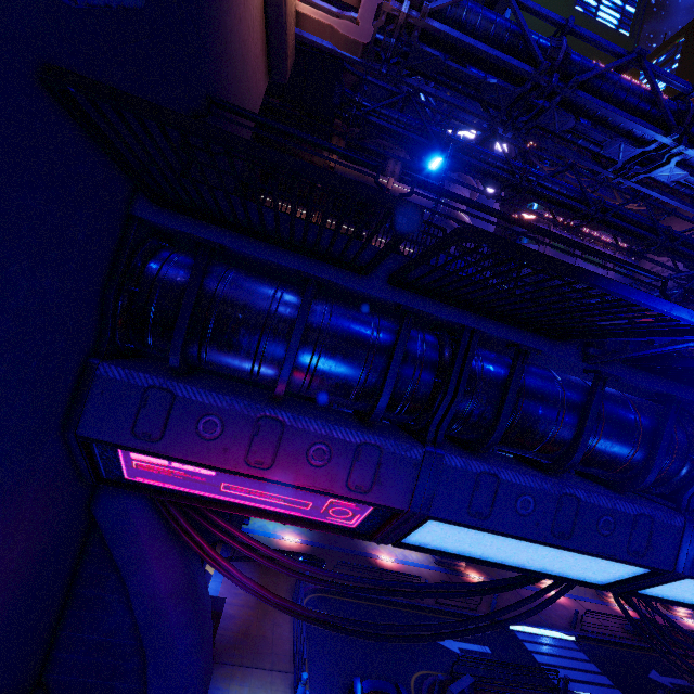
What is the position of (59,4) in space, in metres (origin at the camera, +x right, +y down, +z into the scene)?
(-2.21, -2.62, 2.66)

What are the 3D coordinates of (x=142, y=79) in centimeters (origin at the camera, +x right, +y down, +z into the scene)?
(-230, -301, 391)

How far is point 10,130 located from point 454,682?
62.2 ft

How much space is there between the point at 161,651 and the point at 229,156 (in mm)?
7941

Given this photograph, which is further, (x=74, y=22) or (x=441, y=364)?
(x=441, y=364)

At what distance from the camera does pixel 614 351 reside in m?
5.58

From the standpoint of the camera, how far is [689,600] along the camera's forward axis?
7207mm

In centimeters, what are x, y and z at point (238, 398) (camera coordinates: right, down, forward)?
(-152, 72, 484)

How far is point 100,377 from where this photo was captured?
4.52 m

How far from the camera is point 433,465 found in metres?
5.25

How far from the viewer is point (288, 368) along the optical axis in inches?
195

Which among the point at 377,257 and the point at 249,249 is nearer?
the point at 377,257

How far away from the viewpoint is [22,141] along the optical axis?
270cm

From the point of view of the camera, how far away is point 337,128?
93.5ft

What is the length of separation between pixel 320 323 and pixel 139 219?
2.73 meters

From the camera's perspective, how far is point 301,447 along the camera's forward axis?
4953mm

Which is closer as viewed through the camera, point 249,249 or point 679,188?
point 249,249

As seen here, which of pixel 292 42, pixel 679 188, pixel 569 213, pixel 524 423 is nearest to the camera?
pixel 524 423

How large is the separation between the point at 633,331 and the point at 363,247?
3.42m

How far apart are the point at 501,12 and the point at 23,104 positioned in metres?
110

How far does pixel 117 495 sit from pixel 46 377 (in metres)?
3.15

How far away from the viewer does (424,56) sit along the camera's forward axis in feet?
36.4

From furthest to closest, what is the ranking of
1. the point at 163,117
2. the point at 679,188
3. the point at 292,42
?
the point at 679,188 → the point at 292,42 → the point at 163,117
